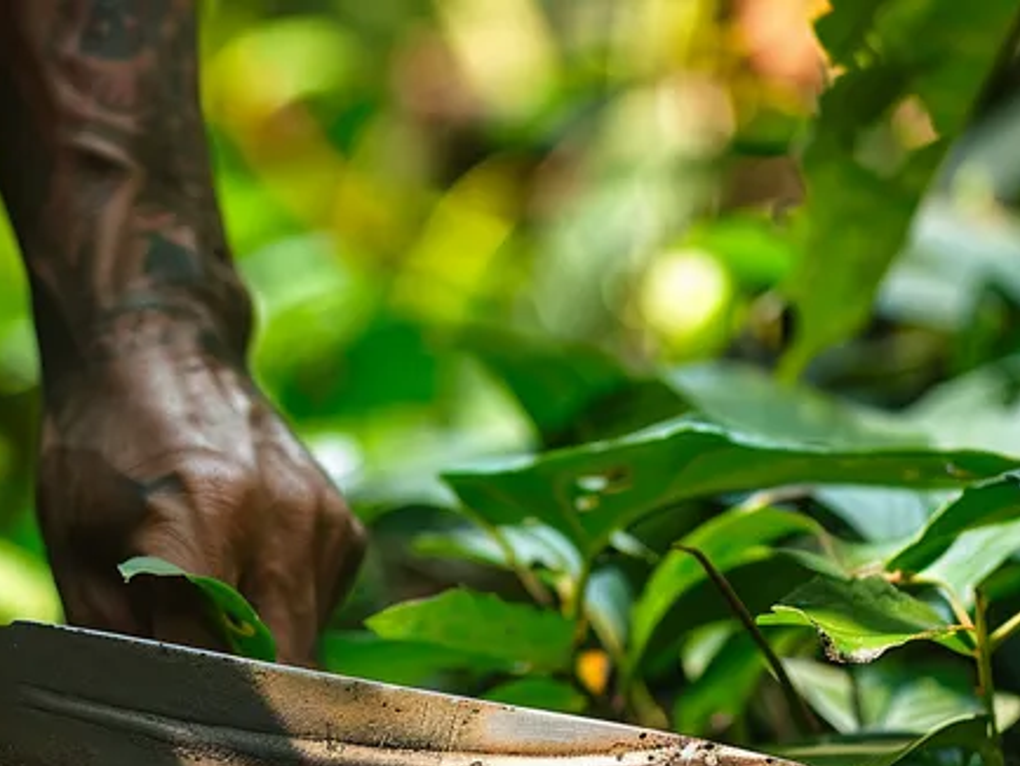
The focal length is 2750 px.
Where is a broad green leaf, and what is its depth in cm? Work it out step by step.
Location: (689, 473)
Endpoints: (454, 492), (1009, 459)
Span in pixels = √((1009 - 454)² + (492 - 459)²) = 556 px
Real span ≈ 15.8 cm
Depth = focal length · real span / span in pixels = 2750 · 15.8 / 556 = 78.1 cm
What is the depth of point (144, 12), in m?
0.893
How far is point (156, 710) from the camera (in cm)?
70.0
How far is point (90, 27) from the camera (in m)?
0.885
